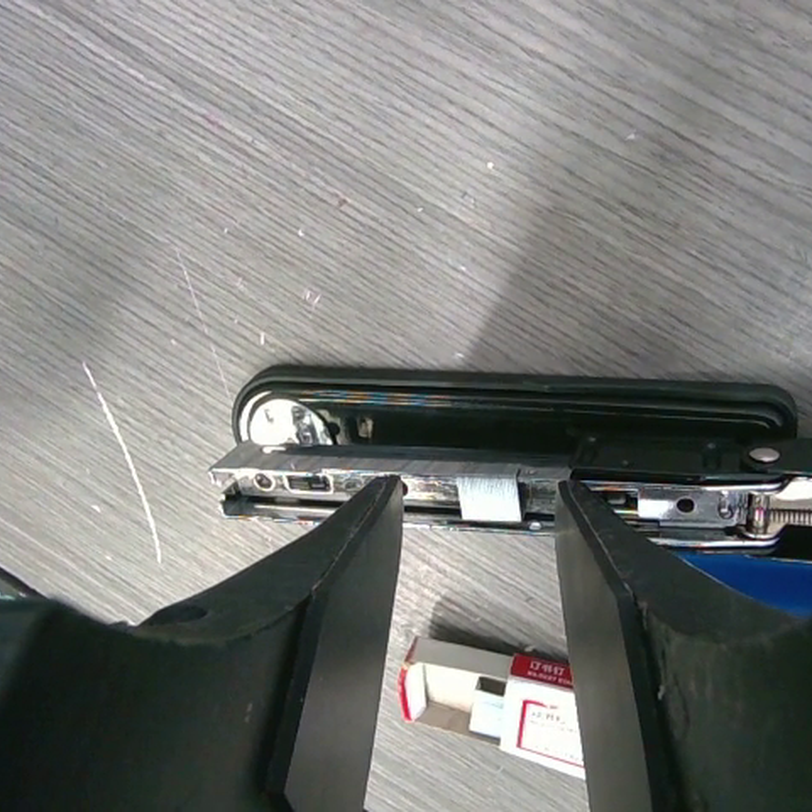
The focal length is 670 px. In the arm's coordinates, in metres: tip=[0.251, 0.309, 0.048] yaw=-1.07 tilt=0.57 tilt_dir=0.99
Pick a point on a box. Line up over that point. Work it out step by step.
Box: pixel (513, 702)
Spot straight below the gripper: (485, 480)
Error right in the image ≈ 0.003 m
Error up in the image ≈ -0.087 m
Image right, in the arm's axes = (cos(yaw), sin(yaw)) = (cos(-1.07), sin(-1.07)) = (0.480, -0.877)
Image up, in the arm's axes = (-sin(yaw), cos(yaw)) = (0.877, 0.480)
Move = error right × image right + error up × image up = 0.003 × (0.480, -0.877) + (-0.087) × (0.877, 0.480) = (-0.075, -0.044) m
Target = tip + move = (0.251, 0.309) + (-0.075, -0.044) = (0.176, 0.265) m
Distance to move = √((-0.075)² + (-0.044)²) = 0.087 m
Lined up before moving (within 0.02 m)? 0.087 ≥ 0.02, so no
